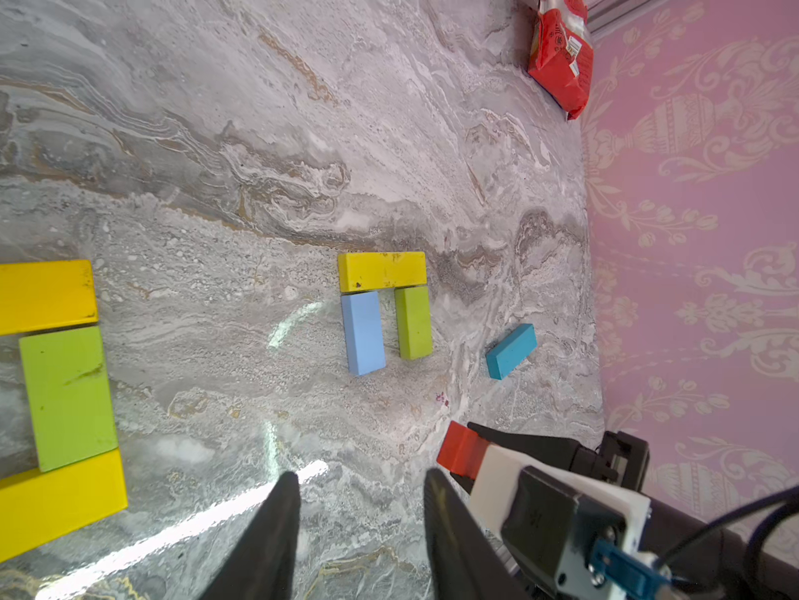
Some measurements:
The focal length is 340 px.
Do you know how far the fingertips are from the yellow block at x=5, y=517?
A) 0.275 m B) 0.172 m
B)
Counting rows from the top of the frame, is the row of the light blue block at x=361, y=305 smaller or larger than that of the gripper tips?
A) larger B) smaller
B)
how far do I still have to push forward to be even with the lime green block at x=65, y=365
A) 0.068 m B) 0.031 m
A)
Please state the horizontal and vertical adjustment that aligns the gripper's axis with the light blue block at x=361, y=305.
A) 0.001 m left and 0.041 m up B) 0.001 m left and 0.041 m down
B)
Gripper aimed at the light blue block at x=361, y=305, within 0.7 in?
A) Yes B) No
B)
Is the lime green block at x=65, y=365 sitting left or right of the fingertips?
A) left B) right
A)
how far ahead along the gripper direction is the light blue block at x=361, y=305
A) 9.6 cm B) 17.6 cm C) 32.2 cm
B)
